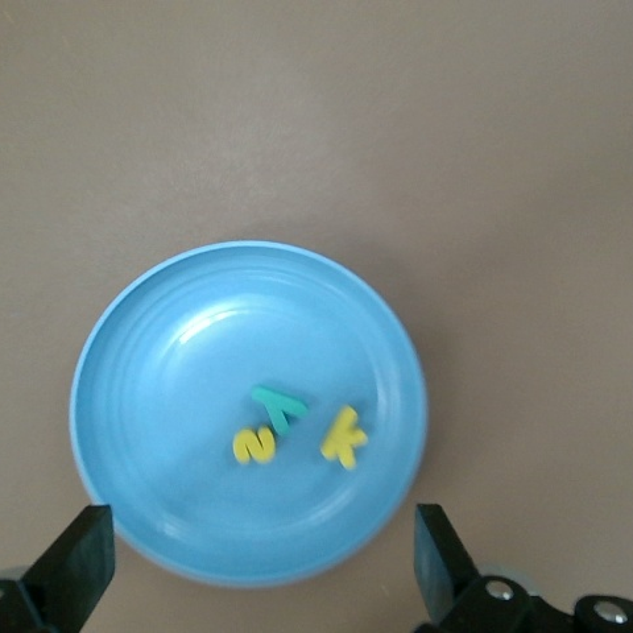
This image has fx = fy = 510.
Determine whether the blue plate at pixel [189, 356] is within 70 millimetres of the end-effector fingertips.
no

